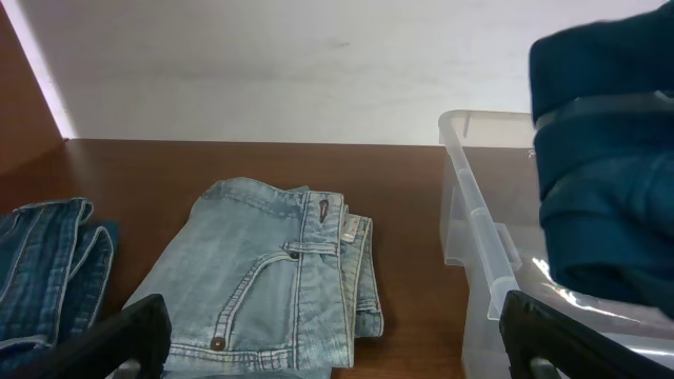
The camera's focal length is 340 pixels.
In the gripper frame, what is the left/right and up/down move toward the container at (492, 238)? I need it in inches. right by 3.2 in / down by 1.1 in
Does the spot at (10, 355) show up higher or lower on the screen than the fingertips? lower
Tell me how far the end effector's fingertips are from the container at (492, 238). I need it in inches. 4.6 in
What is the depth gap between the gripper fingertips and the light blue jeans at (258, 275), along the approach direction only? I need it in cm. 16.4 cm
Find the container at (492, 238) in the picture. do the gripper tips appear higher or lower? lower
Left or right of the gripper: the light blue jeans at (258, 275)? left
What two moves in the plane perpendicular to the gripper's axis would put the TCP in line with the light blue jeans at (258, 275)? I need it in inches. left by 2.7 in / down by 4.9 in
